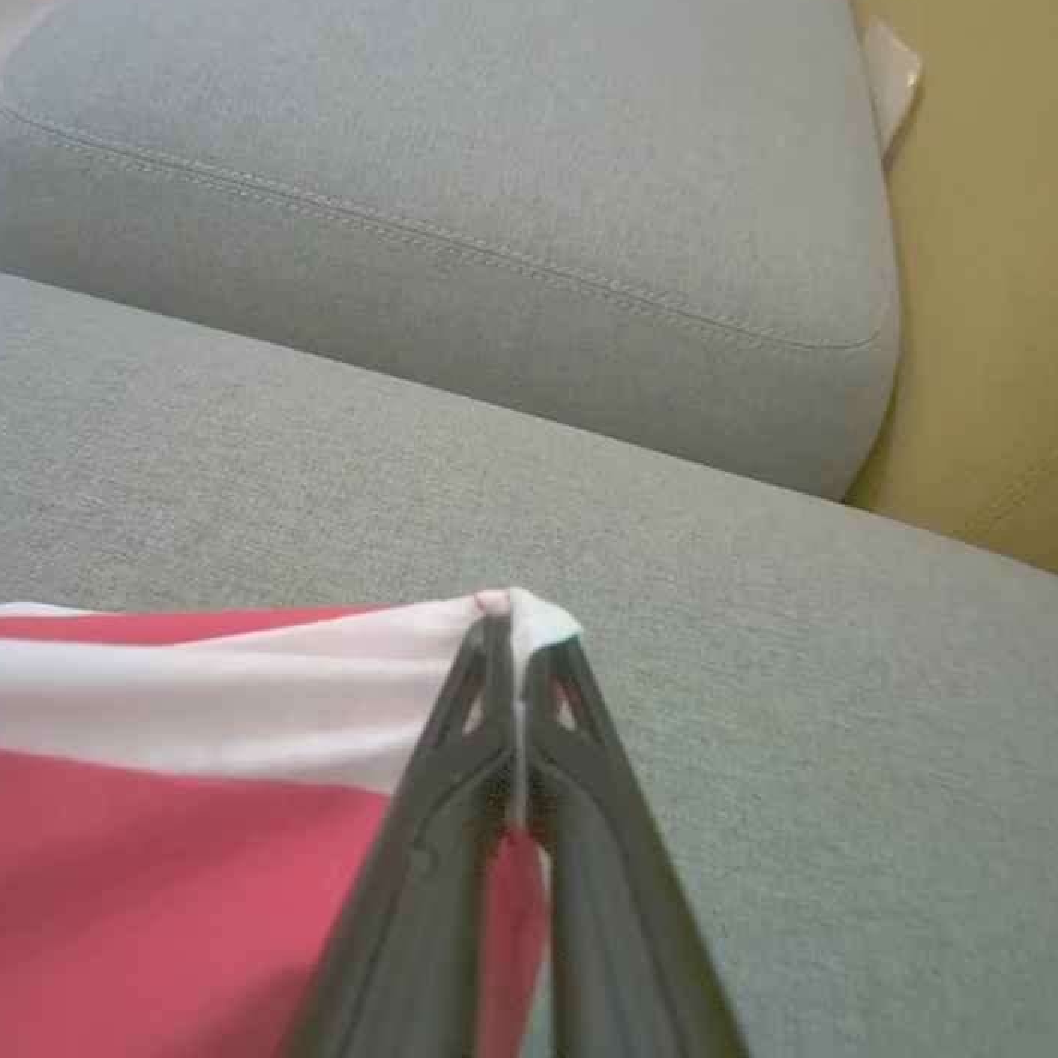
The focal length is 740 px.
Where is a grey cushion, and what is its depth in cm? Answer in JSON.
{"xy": [451, 206], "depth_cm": 39.2}
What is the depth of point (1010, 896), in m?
0.197
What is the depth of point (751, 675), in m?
0.223
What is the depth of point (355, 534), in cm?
22.9
